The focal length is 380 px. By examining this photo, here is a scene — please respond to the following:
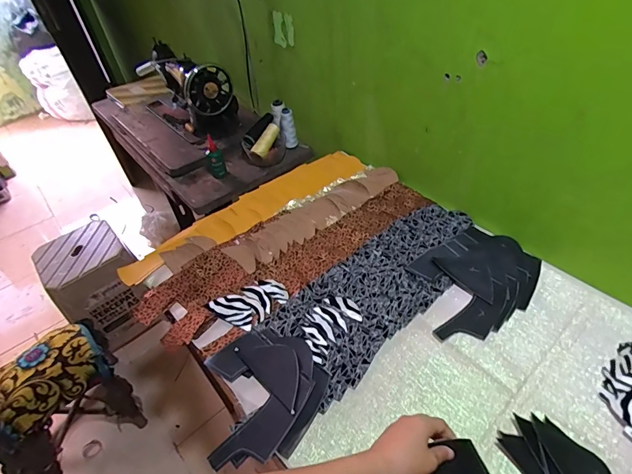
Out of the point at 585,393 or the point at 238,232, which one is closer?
the point at 585,393

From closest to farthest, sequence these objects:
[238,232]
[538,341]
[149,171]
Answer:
[538,341], [238,232], [149,171]

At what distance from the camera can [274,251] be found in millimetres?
825

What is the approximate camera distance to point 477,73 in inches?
26.19

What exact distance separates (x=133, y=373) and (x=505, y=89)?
1547mm

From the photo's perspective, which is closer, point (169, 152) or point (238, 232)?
point (238, 232)

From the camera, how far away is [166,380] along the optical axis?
4.816 ft

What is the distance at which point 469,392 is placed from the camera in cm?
58.2

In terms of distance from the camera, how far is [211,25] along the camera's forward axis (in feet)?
4.43

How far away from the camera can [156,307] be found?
75.2 cm

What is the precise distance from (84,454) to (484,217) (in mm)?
1479

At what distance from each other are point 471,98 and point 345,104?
1.259ft

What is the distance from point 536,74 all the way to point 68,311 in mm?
1520

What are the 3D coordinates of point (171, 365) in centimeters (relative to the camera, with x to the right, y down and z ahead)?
(-56.7, 50.8, 149.9)

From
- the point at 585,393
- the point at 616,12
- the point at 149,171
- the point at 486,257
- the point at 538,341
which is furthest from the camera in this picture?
the point at 149,171

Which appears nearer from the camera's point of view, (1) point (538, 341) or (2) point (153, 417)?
(1) point (538, 341)

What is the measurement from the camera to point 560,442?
1.645 feet

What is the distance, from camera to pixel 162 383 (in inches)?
57.53

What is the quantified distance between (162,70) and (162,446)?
129.3cm

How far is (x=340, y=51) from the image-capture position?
92.2 centimetres

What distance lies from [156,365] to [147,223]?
29.41 inches

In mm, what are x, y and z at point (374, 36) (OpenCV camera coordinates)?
(126, -432, 811)

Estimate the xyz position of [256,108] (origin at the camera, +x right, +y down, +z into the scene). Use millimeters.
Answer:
(-210, -460, 1352)
